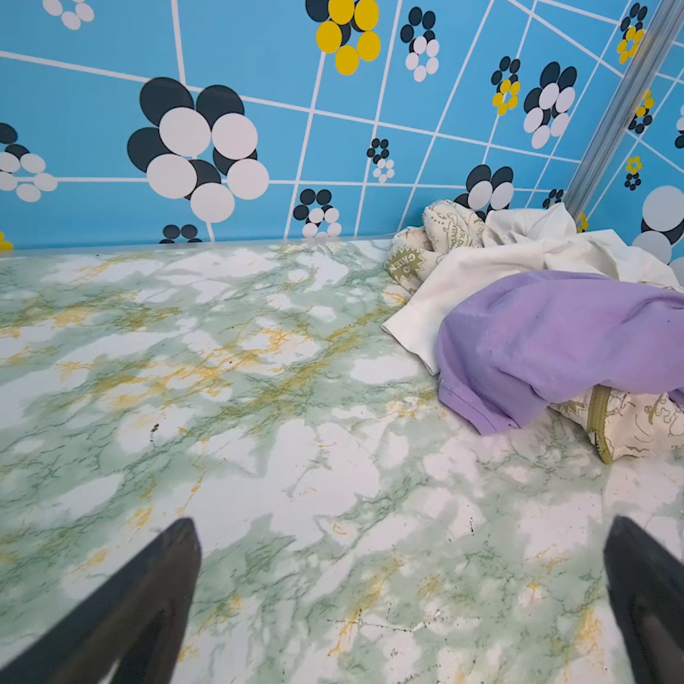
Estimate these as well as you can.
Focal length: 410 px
the lavender cloth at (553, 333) left-right relation to gripper ... right
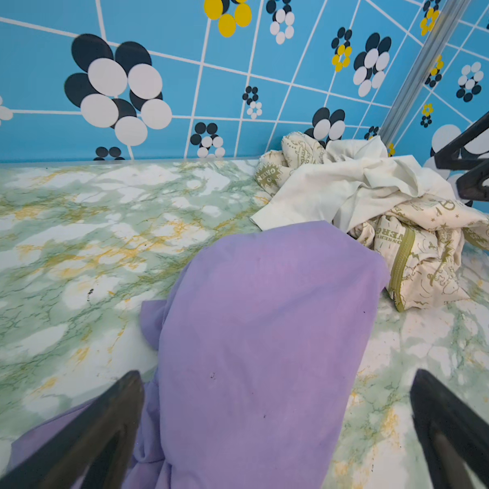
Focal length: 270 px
the lavender cloth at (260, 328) left-right relation to gripper ... left
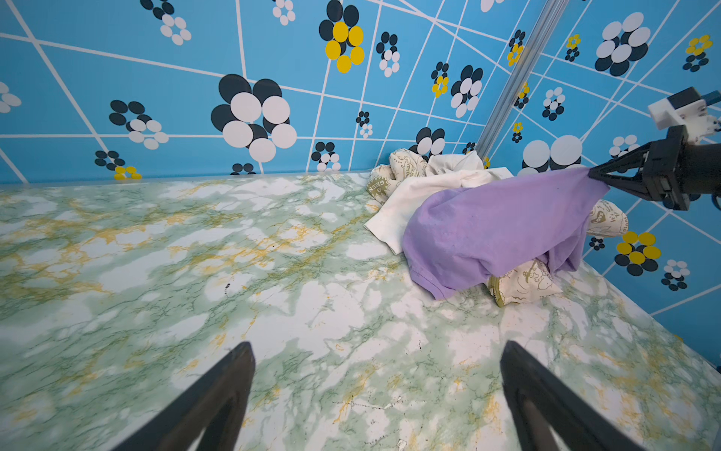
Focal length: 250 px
the white cloth at (386, 224) left-right relation to gripper ... right
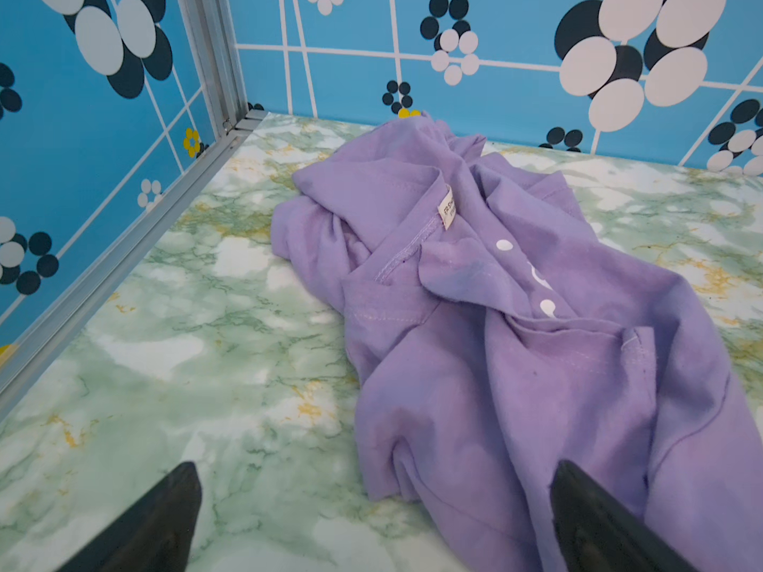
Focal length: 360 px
the lavender cloth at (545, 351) left-right relation to gripper ... right
